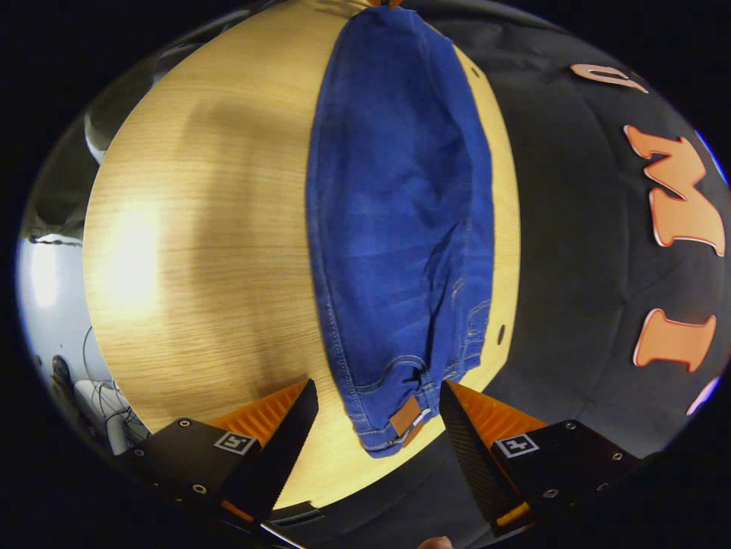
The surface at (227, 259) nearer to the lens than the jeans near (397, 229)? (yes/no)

yes

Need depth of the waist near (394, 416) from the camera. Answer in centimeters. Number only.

17.0

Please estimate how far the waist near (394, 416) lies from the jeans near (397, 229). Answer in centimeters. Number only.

17.0

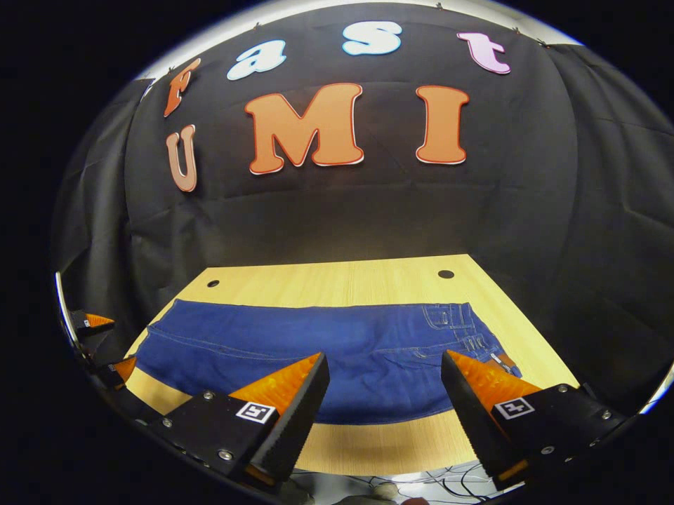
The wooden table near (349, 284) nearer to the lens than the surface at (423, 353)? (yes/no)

no

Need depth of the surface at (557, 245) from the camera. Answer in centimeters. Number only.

45.8

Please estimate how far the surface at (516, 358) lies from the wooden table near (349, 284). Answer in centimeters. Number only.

49.6

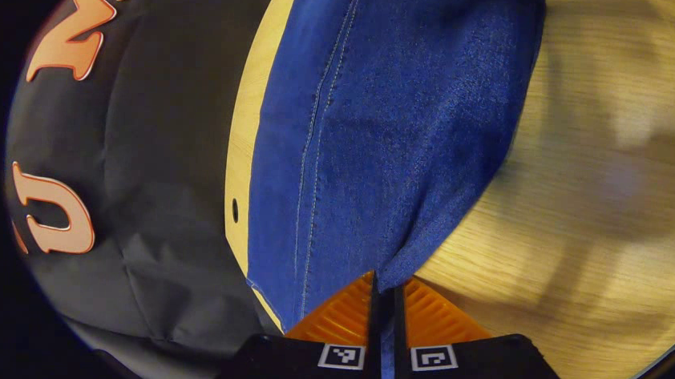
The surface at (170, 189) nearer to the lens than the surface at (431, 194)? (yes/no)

no

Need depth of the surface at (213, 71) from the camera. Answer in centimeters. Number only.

48.1

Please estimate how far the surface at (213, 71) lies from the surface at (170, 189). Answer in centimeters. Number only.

31.7

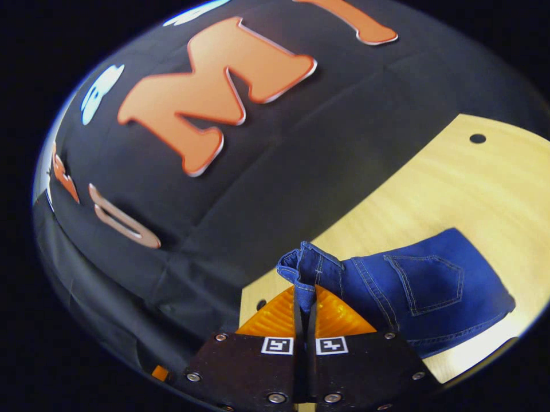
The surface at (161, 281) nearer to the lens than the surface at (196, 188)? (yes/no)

no

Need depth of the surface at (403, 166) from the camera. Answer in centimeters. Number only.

41.8

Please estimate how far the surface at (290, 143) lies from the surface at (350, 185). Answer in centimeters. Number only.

20.0

